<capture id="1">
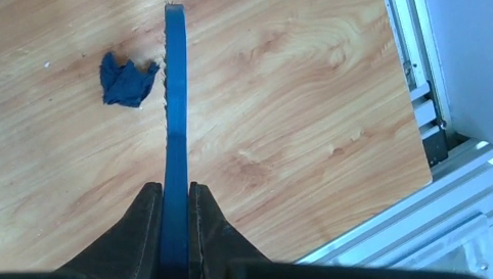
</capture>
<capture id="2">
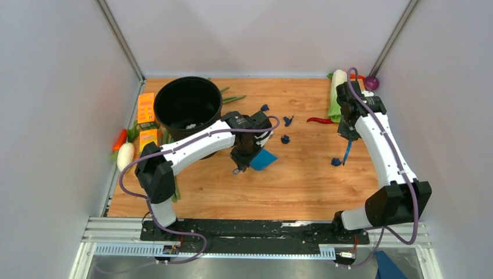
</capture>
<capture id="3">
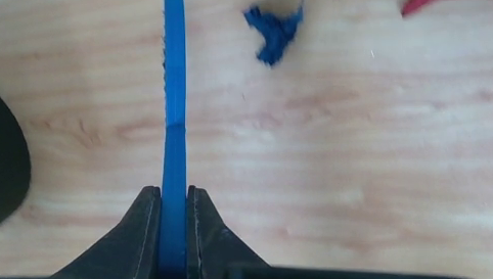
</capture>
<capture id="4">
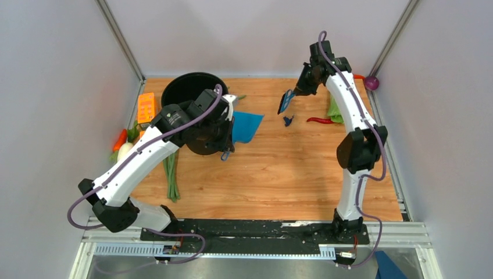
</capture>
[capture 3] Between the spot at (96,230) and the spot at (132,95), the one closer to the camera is the spot at (132,95).
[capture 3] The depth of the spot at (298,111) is 35.4 centimetres.
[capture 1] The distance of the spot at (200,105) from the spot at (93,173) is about 9.9 centimetres.
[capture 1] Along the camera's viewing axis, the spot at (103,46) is 30.2 centimetres out.
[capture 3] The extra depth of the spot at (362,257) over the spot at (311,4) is 5.8 centimetres.
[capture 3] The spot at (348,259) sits 38.7 centimetres from the camera.
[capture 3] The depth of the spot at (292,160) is 36.8 centimetres.
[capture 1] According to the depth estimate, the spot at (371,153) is 42.1 centimetres from the camera.
